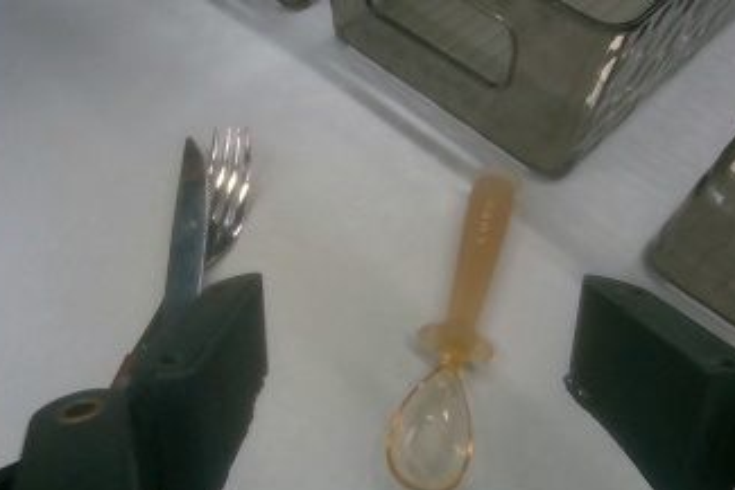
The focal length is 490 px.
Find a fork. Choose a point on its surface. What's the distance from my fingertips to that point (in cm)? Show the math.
Where the fingertips would meet: pixel (413, 299), depth ~ 11.2 cm
Fork: pixel (229, 154), depth ~ 23.3 cm
Forward = object depth - fingertip depth = 23.3 - 11.2 = 12.1 cm
Right of the fingertips ~ -7.8 cm
Down from the fingertips ~ -6.2 cm
Straight-line distance = sqrt(forward**2 + right**2 + down**2) = sqrt(12.1**2 + (-7.8)**2 + (-6.2)**2) = 15.7 cm
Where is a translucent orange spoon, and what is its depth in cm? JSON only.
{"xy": [430, 430], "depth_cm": 16.9}
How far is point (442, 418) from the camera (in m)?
0.17
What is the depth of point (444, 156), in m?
0.23
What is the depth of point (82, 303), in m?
0.20
